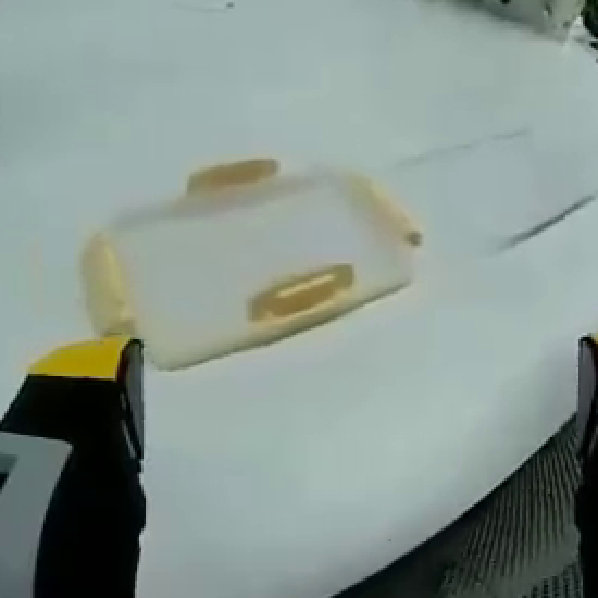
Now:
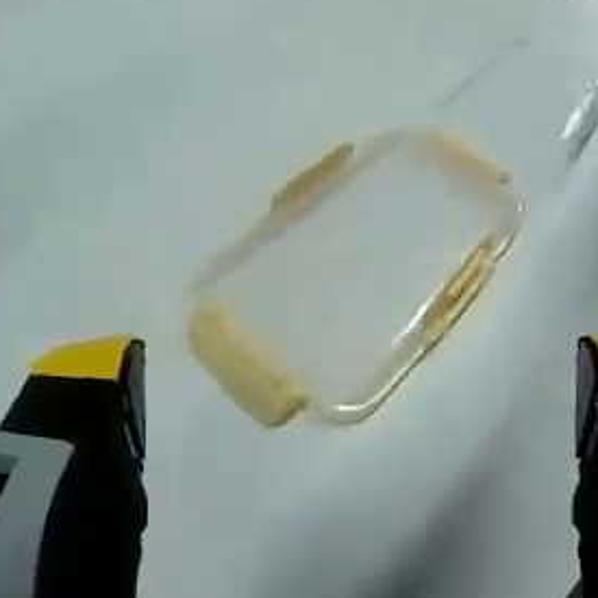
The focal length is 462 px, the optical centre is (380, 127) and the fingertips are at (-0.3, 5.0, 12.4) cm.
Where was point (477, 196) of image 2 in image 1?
[374, 240]
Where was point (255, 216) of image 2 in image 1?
[173, 196]
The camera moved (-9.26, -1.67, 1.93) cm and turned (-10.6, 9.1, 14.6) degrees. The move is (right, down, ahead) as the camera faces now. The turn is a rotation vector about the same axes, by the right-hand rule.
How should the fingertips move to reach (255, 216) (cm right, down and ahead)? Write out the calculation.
Same point in image 1: (173, 196)
Lens distortion: noticeable, but triangulation still works here
Corrected for the turn = (173, 196) rotated by (10.6, -9.1, -14.6) degrees = (99, 176)
Parallax in x = 99 - 255 = -156 px
Pixels from centre = 99 - 380 = -281 px
Depth = (focal length * move right - pixels from centre * move ahead) / parallax = (462 * (-9.26) - (-281) * 1.93) / (-156) = (-4278.12 - (-542.33)) / (-156) = -3735.79 / (-156) = 23.9 cm
Right of the camera: about -6.7 cm
Down from the camera: about 4.8 cm
From the fingertips = (right, down, depth) - fingertips = (-6.7, 4.8, 23.9) - (-0.3, 5.0, 12.4) = (-6.4, -0.2, 11.5) cm
Would closing now pinch that exact spot? no
